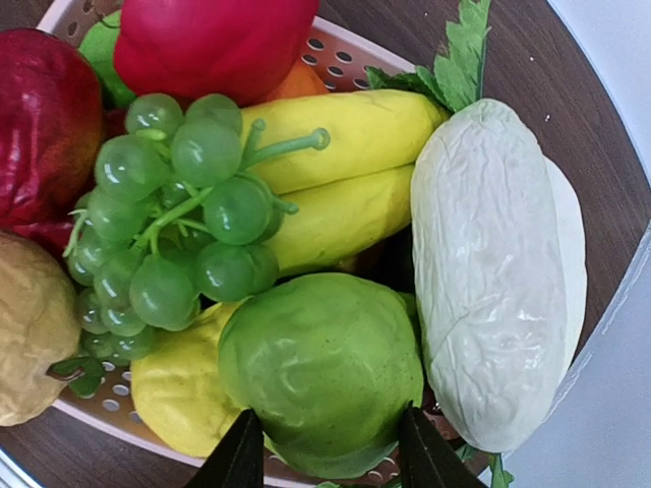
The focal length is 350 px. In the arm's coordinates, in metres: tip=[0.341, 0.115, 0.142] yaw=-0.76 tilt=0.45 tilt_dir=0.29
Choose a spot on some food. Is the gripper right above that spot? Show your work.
Food: at (319, 350)
Spot straight below the gripper: (336, 426)
Error right in the image ≈ -0.006 m
Error up in the image ≈ 0.028 m
Image right, in the arm's axes = (cos(yaw), sin(yaw)) = (cos(-0.76), sin(-0.76)) = (0.725, -0.689)
Image up, in the arm's axes = (-sin(yaw), cos(yaw)) = (0.689, 0.725)
Move = error right · image right + error up · image up = -0.006 · (0.725, -0.689) + 0.028 · (0.689, 0.725) = (0.015, 0.024) m
Goal = tip + move = (0.341, 0.115) + (0.015, 0.024) = (0.356, 0.139) m
Distance to move = √(0.015² + 0.024²) = 0.028 m
Lined up (within 0.02 m)? 0.028 ≥ 0.02, so no
